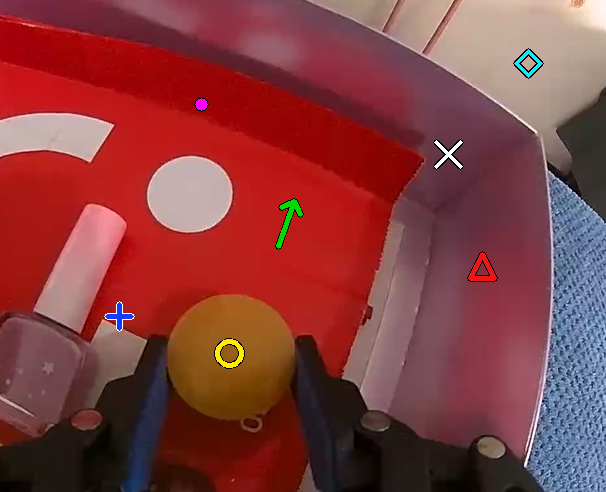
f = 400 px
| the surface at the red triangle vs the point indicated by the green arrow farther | the point indicated by the green arrow |
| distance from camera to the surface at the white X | 14.4 cm |
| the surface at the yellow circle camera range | 11.0 cm |
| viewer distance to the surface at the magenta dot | 14.9 cm |
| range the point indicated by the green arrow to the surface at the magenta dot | 5.4 cm |
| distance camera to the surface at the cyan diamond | 105.0 cm |
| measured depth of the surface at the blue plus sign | 12.3 cm |
